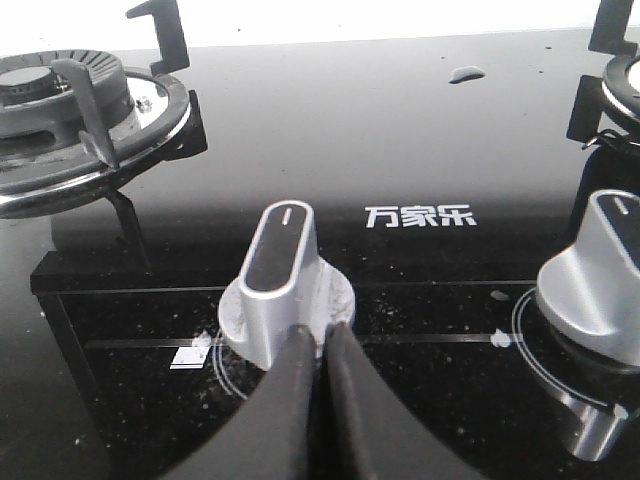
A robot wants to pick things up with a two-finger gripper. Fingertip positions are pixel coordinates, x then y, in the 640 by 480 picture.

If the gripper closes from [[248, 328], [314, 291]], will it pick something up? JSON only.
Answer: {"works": false, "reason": "too_narrow"}

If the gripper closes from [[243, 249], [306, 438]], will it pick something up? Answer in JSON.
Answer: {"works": true}

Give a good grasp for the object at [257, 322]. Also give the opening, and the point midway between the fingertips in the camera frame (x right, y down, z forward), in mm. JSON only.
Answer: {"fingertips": [[186, 335], [390, 305]], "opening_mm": 65, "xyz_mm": [-10, 32, 157]}

